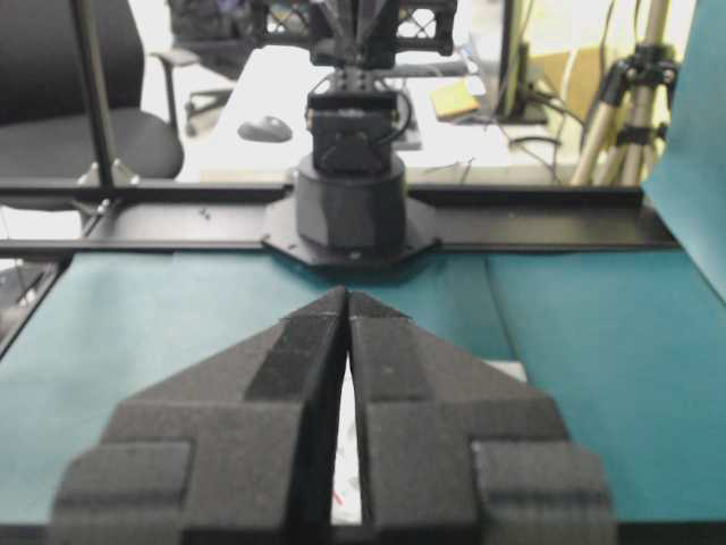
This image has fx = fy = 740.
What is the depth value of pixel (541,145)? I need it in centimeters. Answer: 137.3 cm
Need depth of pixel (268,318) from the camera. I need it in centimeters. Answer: 69.6 cm
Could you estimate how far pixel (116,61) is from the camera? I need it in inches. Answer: 72.5 in
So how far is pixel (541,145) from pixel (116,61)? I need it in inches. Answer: 43.2 in
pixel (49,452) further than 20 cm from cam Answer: yes
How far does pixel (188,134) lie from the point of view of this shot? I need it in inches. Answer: 123.9 in
